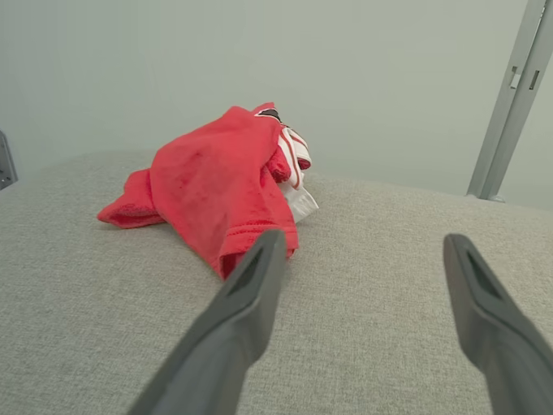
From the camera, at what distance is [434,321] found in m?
0.258

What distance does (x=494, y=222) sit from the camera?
14.86 inches

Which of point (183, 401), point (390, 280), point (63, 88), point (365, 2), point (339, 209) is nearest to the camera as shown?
point (183, 401)

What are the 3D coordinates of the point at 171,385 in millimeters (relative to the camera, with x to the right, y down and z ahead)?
(-17, 30, 69)

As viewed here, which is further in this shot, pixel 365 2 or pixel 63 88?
pixel 63 88

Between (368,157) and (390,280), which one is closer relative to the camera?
(390,280)

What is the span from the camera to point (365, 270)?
0.990 feet

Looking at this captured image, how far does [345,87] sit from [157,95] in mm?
311

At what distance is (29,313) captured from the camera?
0.263 m

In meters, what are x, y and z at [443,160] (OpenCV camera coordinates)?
(0.302, -0.087, 0.682)

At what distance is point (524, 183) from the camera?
692 mm

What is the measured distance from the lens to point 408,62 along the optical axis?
600 mm

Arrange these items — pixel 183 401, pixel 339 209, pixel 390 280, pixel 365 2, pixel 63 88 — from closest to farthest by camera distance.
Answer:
pixel 183 401
pixel 390 280
pixel 339 209
pixel 365 2
pixel 63 88

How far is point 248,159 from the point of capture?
0.876ft

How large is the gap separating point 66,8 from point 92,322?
0.586 meters

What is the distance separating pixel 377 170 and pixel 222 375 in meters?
0.668

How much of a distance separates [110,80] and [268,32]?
0.918 feet

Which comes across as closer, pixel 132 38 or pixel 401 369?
pixel 401 369

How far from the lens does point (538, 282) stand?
296mm

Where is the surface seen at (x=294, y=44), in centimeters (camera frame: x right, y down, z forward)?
(2.9, -24.6, 61.1)

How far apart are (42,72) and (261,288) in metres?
0.773

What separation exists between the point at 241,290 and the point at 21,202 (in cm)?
35.5

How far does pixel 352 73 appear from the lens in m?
0.621
